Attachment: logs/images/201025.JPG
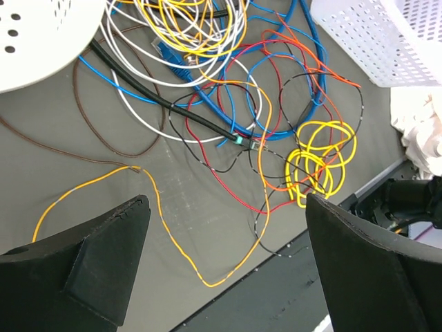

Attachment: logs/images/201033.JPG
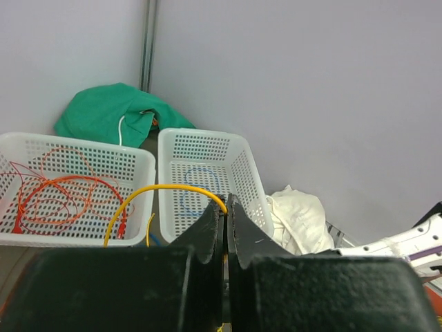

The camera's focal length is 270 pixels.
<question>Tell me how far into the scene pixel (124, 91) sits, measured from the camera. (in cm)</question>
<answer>About 75.0 centimeters</answer>
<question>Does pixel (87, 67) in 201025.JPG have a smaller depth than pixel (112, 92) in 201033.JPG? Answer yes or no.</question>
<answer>Yes</answer>
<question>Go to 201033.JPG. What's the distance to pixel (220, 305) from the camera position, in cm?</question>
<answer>About 7.9 centimeters</answer>
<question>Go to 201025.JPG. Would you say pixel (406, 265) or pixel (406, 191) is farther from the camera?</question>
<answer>Pixel (406, 191)</answer>
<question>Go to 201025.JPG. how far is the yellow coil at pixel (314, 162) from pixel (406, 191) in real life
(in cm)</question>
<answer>About 16.4 centimeters</answer>
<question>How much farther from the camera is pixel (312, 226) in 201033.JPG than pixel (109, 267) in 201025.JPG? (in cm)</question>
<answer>62.1 centimeters</answer>
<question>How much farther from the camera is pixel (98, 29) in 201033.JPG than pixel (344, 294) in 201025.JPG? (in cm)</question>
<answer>58.4 centimeters</answer>
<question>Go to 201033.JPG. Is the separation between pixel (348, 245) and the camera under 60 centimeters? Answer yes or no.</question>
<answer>No</answer>
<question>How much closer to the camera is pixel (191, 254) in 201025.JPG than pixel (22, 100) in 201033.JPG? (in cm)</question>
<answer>36.8 centimeters</answer>
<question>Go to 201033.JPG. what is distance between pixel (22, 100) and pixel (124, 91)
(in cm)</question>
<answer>About 23.6 centimeters</answer>
